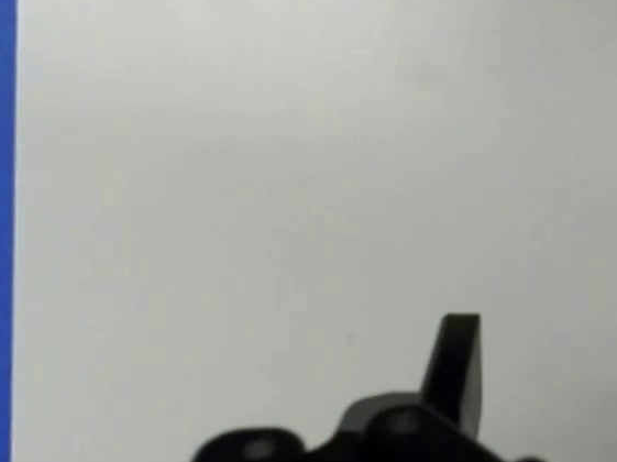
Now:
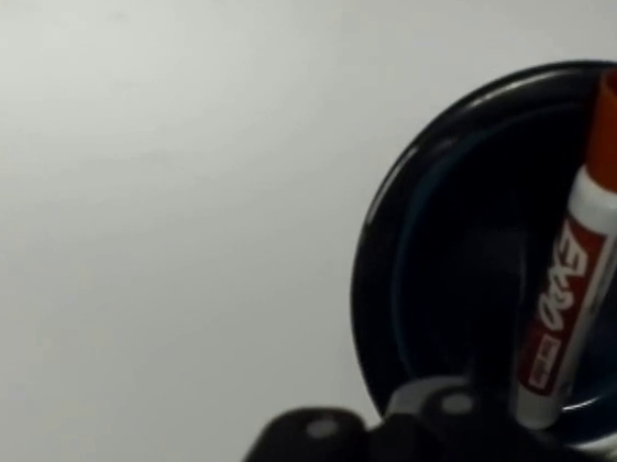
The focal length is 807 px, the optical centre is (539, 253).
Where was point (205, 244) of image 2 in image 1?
[551, 231]
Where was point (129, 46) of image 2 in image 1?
[497, 102]
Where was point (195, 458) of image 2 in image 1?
[550, 367]
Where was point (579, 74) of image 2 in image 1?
out of view
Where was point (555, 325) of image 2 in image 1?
out of view
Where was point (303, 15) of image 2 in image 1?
[608, 72]
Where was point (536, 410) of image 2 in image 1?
out of view
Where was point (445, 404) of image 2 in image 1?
on the gripper
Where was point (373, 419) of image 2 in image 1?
out of view
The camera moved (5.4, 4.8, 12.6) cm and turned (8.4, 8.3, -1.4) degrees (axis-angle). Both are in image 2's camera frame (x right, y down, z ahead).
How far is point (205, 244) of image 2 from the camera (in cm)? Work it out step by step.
Same point in image 1: (551, 231)
Lens distortion: small
Without the rotation = (551, 231) rotated by (-8.4, -8.3, 1.4) degrees = (432, 349)
Disparity in x = 432 − 205 = 227 px
Pixels from centre = 432 − 539 = -107 px
Depth = (focal length × move right − pixels from centre × move ahead) ÷ disparity = (807 × 5.4 − (-107) × 12.6) ÷ 227 = (4357.8 − (-1348.2)) ÷ 227 = 5706 ÷ 227 = 25.1 cm
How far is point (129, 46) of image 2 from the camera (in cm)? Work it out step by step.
Same point in image 1: (497, 102)
Lens distortion: small
Without the rotation = (497, 102) rotated by (-8.4, -8.3, 1.4) degrees = (382, 218)
Disparity in x = 382 − 129 = 253 px
Pixels from centre = 382 − 539 = -157 px
Depth = (focal length × move right − pixels from centre × move ahead) ÷ disparity = (807 × 5.4 − (-157) × 12.6) ÷ 253 = (4357.8 − (-1978.2)) ÷ 253 = 6336 ÷ 253 = 25.0 cm
